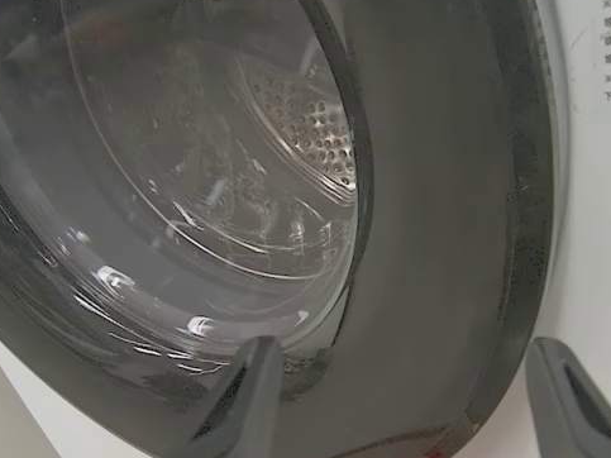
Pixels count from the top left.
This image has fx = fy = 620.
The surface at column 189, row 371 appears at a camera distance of 0.443 m.
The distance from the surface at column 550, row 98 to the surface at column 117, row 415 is 0.402 m.
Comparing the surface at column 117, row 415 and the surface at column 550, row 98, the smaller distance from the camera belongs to the surface at column 550, row 98.
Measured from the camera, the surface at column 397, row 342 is 0.307 m away.
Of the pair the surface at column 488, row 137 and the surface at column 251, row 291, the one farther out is the surface at column 251, row 291.
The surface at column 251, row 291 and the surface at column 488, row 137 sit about 0.246 m from each other.
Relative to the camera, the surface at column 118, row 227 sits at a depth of 0.478 m.
